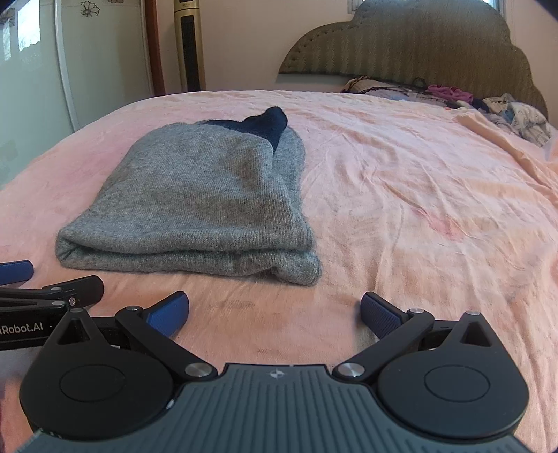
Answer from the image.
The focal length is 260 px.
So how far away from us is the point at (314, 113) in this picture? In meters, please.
0.425m
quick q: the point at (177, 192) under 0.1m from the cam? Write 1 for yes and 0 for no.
0
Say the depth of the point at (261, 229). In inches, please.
5.8in
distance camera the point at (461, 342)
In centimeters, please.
5.9cm
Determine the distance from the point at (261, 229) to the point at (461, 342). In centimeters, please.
11.5cm
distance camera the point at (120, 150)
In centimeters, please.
33.9cm
